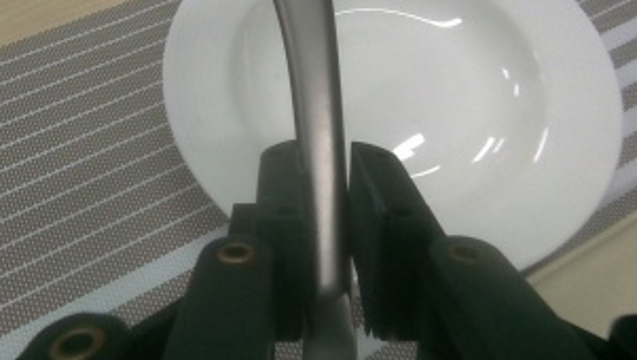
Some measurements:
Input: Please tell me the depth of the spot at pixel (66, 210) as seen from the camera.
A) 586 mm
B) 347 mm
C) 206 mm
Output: C
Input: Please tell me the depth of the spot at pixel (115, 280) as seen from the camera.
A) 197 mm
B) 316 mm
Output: A
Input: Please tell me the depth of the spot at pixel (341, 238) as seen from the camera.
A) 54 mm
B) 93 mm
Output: B
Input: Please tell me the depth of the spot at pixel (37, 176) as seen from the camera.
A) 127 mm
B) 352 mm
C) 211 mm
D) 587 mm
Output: C
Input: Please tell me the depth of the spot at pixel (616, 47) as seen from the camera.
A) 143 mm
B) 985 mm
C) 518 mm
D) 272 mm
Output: D
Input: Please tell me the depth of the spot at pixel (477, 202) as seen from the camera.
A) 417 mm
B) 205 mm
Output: B
